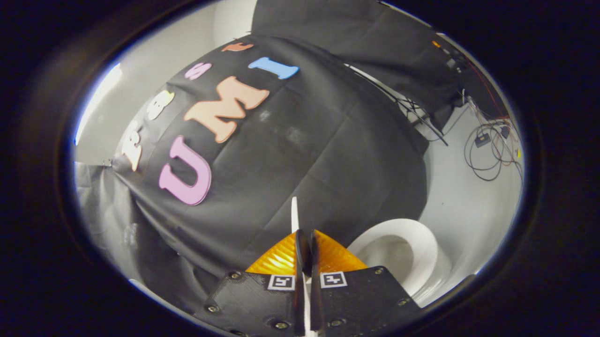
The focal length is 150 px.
**Question:** From the camera's viewpoint, is the toilet bowl near (421, 244) closer in than the spot at (175, 156)?
**Answer:** yes

**Question:** What's the camera's distance to the spot at (219, 190)? (in cm) Digits only.
**Answer:** 61.3

**Question:** For the log: distance between the toilet bowl near (421, 244) and the spot at (402, 225)? (in cm) Digits only.
**Answer:** 9.7

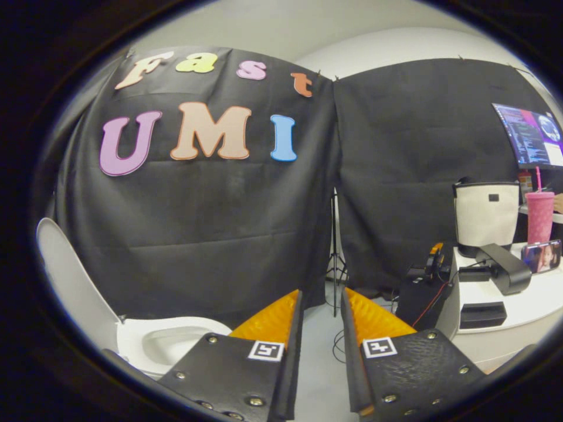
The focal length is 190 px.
**Question:** From the camera's viewpoint, is the tripod stand near (334, 252) closer in than the spot at (317, 319)?
**Answer:** no

**Question:** What's the camera's distance to the spot at (311, 320)? (in cm) Digits only.
**Answer:** 97.4

**Question:** For the log: distance between the tripod stand near (334, 252) and the spot at (311, 320)? (in cm) Digits only.
**Answer:** 52.6

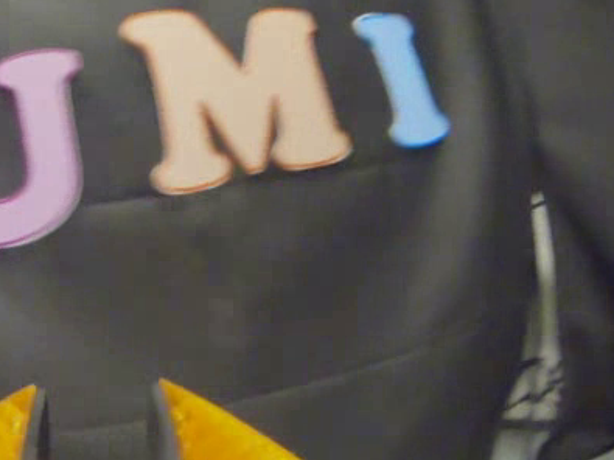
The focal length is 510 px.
**Question:** What's the camera's distance to the spot at (30, 6)? (in cm) Digits only.
**Answer:** 64.3

**Question:** For the log: distance between the spot at (190, 176) and the spot at (252, 325)? (in cm) Digits only.
**Answer:** 28.0

